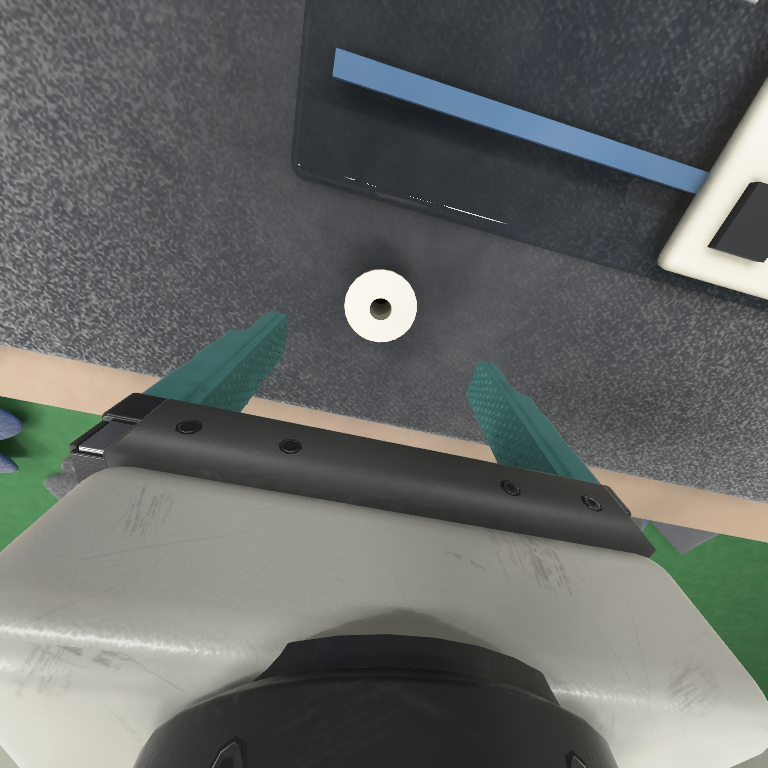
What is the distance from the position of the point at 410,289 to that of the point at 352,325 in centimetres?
6.2

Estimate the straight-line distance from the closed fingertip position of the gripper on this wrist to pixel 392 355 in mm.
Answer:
187

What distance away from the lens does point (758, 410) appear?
0.404m

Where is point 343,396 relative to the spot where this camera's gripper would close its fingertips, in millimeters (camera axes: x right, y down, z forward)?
(-49, 31, 212)

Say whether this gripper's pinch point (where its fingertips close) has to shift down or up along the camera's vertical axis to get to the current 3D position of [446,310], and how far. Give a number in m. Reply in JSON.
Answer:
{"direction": "up", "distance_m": 0.064}

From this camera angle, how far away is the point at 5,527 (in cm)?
172.7

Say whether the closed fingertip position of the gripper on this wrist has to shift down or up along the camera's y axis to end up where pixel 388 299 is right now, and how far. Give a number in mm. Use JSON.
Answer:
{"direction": "up", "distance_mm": 59}

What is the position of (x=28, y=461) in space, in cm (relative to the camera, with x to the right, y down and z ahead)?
(-168.4, 36.7, 150.9)

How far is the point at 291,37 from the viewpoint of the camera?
0.810 ft

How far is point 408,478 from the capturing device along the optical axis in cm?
6.8

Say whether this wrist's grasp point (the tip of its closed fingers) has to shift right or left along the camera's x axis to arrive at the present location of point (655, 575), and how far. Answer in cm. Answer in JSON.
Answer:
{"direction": "right", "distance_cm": 5.2}

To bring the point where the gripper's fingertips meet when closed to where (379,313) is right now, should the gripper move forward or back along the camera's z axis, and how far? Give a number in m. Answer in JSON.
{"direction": "forward", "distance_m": 0.125}

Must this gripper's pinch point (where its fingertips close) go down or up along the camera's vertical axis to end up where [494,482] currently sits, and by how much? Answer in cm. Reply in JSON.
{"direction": "down", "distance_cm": 3.8}

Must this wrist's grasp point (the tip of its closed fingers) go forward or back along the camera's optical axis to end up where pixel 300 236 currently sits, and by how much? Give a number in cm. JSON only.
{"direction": "forward", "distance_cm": 12.7}

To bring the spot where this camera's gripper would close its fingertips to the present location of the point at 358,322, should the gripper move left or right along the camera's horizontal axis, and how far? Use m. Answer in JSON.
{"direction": "left", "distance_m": 0.023}

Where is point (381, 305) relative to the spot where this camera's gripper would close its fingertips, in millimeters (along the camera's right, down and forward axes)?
(-2, -68, 153)

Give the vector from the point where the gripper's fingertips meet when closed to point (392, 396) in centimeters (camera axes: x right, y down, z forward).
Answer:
(1.2, 3.1, 21.2)

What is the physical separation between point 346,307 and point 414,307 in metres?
0.062

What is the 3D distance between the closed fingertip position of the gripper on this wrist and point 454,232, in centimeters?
19.5

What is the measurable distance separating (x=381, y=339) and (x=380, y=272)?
0.200 ft
